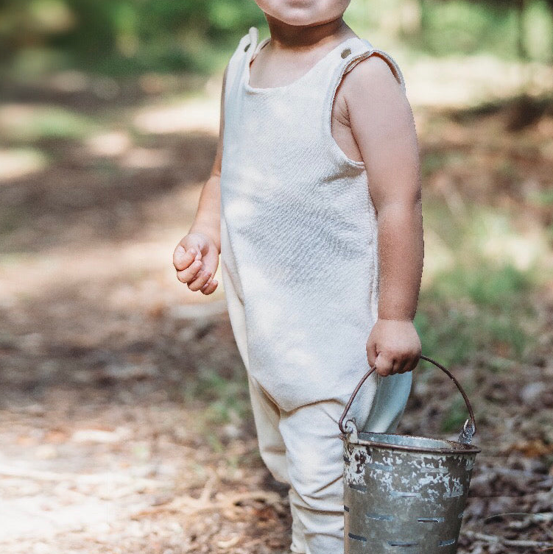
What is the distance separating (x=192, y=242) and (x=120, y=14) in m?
16.7

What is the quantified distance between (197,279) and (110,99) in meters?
11.3

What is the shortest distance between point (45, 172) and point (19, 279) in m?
3.05

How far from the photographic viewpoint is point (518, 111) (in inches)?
338

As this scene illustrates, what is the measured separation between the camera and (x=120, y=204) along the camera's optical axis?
691cm

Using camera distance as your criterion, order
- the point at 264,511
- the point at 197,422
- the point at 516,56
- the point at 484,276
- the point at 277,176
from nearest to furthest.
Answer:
the point at 277,176 → the point at 264,511 → the point at 197,422 → the point at 484,276 → the point at 516,56

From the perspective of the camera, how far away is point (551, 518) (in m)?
2.54

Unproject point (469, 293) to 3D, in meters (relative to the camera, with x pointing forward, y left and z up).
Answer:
(4.24, -0.86, -0.07)

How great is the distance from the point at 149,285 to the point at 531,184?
9.17ft

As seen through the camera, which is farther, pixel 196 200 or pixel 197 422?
pixel 196 200

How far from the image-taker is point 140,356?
13.3 ft

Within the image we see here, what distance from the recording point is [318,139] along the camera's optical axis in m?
1.87

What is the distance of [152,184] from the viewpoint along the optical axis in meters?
7.48

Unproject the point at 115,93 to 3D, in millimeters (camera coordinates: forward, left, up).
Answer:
(13507, 2291, 2617)

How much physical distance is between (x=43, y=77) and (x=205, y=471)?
1342 centimetres

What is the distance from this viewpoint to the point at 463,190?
6.21m

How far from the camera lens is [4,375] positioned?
12.5 feet

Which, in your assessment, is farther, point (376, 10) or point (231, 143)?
point (376, 10)

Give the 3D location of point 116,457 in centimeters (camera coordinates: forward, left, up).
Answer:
(309, 52, -59)

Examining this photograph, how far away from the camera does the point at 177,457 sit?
10.1ft

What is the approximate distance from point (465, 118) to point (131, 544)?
724 cm

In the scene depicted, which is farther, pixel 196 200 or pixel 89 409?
pixel 196 200

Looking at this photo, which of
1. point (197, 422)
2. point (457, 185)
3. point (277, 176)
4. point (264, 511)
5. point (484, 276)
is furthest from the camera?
point (457, 185)
